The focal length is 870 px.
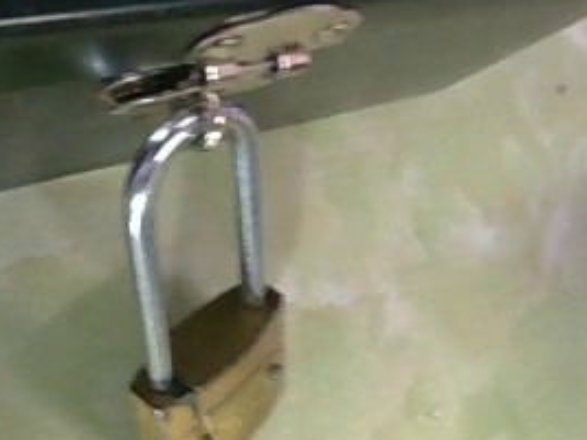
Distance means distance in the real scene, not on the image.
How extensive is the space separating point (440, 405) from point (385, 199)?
4.8cm

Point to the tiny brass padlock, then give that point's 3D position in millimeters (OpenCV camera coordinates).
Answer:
(212,375), at (-13, 24, 142)

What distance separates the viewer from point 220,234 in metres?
0.178

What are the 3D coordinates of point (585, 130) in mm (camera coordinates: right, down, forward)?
(89, -27, 258)

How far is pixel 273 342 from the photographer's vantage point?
0.155m

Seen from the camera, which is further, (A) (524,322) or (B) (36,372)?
(A) (524,322)

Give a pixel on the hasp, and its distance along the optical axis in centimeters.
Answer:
(231, 53), 9.5 centimeters

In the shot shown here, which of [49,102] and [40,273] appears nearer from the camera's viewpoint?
[49,102]

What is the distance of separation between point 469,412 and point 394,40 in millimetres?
106

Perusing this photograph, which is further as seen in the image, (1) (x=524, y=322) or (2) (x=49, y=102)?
(1) (x=524, y=322)

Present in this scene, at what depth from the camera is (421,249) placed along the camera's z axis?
8.19 inches

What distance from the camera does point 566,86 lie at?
25.7 cm

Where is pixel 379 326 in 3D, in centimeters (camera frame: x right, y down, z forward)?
(1.9, 2.3, 19.6)

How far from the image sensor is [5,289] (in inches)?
5.99

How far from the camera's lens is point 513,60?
245mm

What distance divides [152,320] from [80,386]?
0.035m

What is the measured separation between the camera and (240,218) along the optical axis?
0.454ft

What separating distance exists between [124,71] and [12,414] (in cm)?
7.8

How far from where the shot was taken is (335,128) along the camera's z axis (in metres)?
0.201
